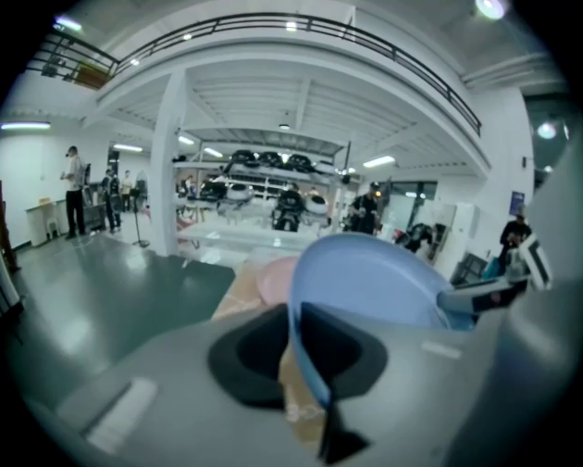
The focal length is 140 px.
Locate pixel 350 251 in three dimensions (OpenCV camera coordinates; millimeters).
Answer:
(76, 23, 172)

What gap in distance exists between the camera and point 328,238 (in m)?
0.159

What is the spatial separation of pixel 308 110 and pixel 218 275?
3.013 metres

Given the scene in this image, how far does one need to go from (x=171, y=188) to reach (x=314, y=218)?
5.488 feet

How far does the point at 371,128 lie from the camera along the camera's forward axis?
7.047ft

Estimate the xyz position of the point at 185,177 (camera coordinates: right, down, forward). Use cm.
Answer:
(-470.9, -250.5, 509.9)

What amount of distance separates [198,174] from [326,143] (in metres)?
1.778

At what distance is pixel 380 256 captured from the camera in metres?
0.177

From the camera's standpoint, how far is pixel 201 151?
1632mm

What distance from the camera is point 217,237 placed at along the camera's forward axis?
5.018 ft

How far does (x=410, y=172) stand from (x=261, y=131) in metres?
4.658

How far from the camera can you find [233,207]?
1326 millimetres

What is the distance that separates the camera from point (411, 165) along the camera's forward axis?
309.9 centimetres

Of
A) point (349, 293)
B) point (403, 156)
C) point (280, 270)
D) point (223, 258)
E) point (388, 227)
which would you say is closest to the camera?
point (349, 293)

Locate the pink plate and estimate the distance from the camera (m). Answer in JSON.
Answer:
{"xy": [277, 279], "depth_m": 0.317}

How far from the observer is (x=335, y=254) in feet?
0.533

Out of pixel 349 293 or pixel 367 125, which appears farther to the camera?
pixel 367 125

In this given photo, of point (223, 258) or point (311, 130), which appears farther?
point (311, 130)
